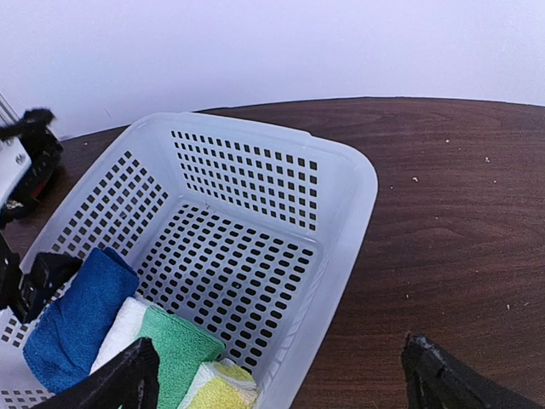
The blue towel seen at [61, 348]: how do the jaws need to move on all three axes to get there? In mm, please.
Answer: 192 left, 105 down, 53 forward
Q: fingertip offset to the yellow towel seen at [222, 385] in gripper frame? In mm, please.
Answer: 35 left, 77 down, 31 forward
How far is it from the fingertips to the basket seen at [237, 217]? In mm, please.
Answer: 227
Measure the sideways offset of the green towel seen at [182, 345] from the jaws. In mm, please.
Answer: 66 left
The white towel seen at [123, 331] is on the left or the right of the end effector?
Answer: left
Along the gripper's pointing direction, would the green towel seen at [182, 345] lie beyond a 91 millimetres advance? (Y/N)
Answer: N
